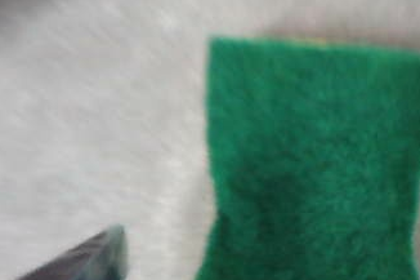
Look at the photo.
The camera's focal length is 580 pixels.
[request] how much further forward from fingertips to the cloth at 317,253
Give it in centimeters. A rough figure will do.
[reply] 2 cm
